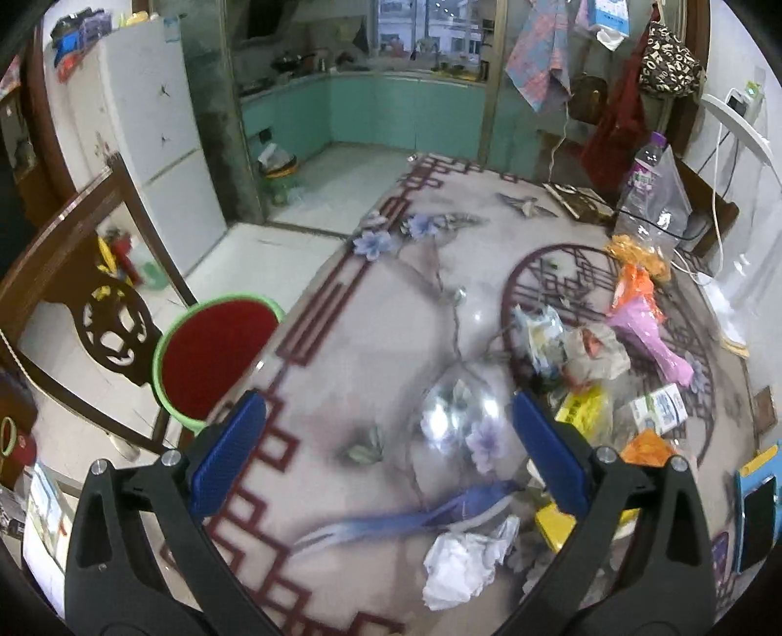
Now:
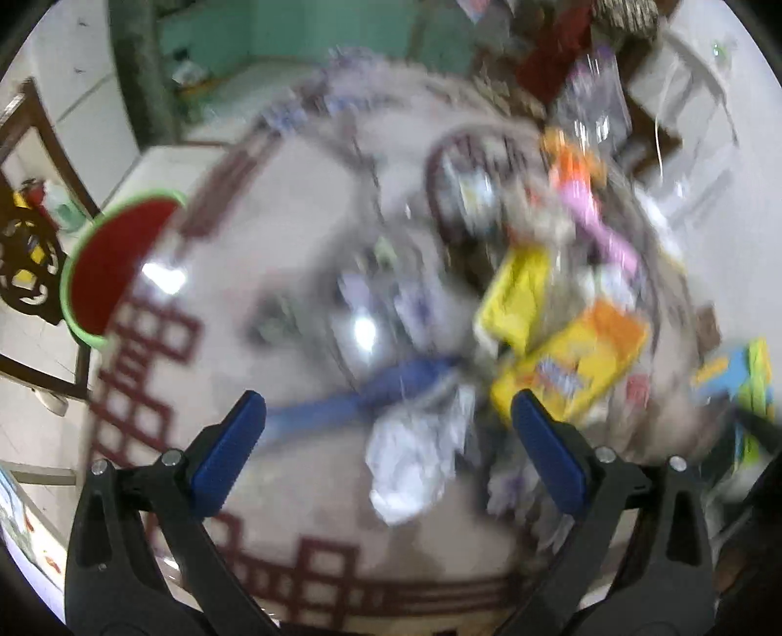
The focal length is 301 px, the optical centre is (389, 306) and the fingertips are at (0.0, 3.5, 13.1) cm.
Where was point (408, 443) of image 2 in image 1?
[459, 553]
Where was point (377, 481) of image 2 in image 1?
[429, 578]
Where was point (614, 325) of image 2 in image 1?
[652, 454]
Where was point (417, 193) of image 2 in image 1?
[493, 329]
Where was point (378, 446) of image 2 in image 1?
[434, 553]
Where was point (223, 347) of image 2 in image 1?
[316, 462]
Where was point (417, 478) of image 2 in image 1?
[461, 580]
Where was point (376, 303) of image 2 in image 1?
[449, 434]
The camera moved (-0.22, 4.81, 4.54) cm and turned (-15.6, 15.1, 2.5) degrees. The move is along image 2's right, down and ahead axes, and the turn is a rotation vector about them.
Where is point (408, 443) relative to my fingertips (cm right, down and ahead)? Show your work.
Match in image 1: (459, 553)
Lens distortion: too large to triangulate
Depth by eye ≈ 15.9 cm
Right of the camera ≈ 1.1 cm
Down from the camera ≈ 7.8 cm
Offset = (right, down, depth) − fingertips = (1.1, 7.8, 15.9) − (0.0, 3.5, 13.1) = (1.1, 4.3, 2.8) cm
Between the fingers? no
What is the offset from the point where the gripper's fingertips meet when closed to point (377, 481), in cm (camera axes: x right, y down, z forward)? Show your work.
Match in image 1: (429, 578)
Lens distortion: too large to triangulate
Depth by eye ≈ 15.1 cm
Right of the camera ≈ -0.7 cm
Down from the camera ≈ 10.0 cm
Offset = (right, down, depth) − fingertips = (-0.7, 10.0, 15.1) − (0.0, 3.5, 13.1) = (-0.7, 6.5, 2.0) cm
Between the fingers? no
